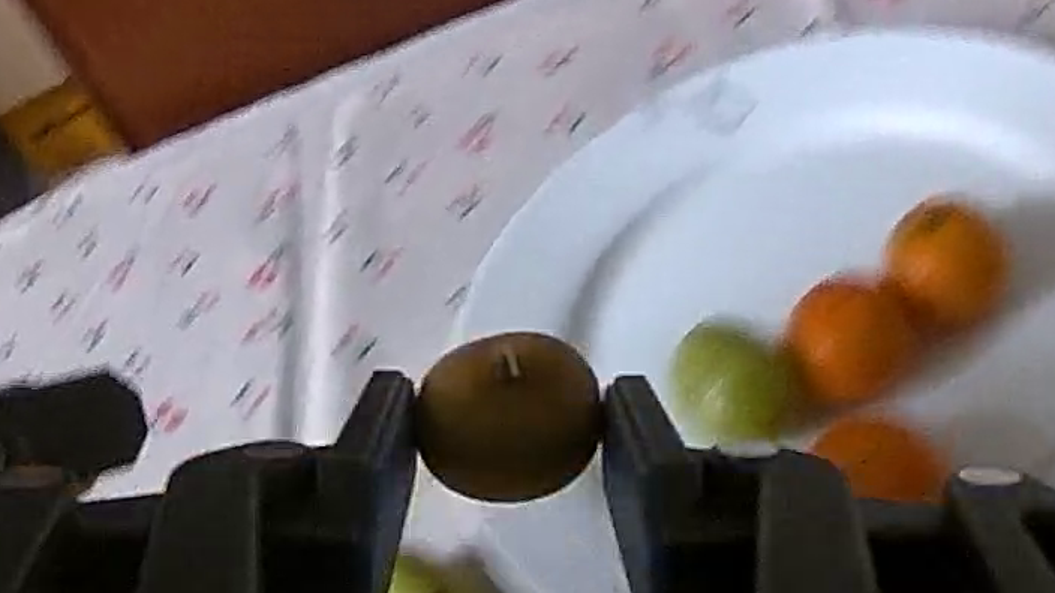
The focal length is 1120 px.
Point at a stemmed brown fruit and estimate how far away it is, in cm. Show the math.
Location: (508, 415)
Endpoints: (509, 333), (509, 503)
Apparent size = 503 − 333 = 170 px
Real size ≈ 2.2 cm
Depth = focal length × real size / apparent size = 1120 × 2.2 / 170 = 14.5 cm
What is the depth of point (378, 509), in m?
0.104
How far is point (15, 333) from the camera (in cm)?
41.8
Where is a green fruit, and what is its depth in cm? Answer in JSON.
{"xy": [727, 382], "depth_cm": 24.4}
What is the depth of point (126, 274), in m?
0.418
